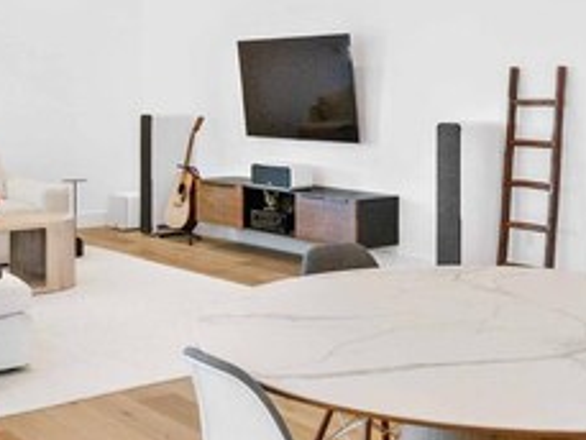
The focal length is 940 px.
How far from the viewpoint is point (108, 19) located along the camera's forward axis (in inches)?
361

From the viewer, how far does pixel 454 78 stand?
6556mm

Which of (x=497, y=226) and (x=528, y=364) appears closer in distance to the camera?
(x=528, y=364)

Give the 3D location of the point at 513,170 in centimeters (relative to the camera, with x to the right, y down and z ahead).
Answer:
(141, -34, 624)

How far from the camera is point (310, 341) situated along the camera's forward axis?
218cm

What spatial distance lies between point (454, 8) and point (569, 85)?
3.48ft

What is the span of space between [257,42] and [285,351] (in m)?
6.06

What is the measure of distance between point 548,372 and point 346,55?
5386mm

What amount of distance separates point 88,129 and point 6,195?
1.90 meters

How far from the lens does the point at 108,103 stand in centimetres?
926

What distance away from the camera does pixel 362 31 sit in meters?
7.18

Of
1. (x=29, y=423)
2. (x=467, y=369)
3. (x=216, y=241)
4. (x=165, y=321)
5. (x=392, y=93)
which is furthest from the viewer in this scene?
(x=216, y=241)

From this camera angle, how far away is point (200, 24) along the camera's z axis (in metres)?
8.70

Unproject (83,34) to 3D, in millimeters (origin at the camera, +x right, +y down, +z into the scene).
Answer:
(-2065, -1823, 8992)

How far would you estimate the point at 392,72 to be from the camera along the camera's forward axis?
6.98 metres

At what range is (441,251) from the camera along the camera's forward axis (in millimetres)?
6286

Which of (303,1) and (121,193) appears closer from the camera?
(303,1)

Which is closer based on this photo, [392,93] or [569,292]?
[569,292]

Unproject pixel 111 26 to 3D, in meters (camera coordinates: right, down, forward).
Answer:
(-1.83, -1.94, 9.21)

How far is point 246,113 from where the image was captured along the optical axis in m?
8.12

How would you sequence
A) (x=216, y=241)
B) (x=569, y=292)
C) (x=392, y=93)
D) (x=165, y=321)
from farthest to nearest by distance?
(x=216, y=241) → (x=392, y=93) → (x=165, y=321) → (x=569, y=292)

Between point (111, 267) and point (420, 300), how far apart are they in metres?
4.75

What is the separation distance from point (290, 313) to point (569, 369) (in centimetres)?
72
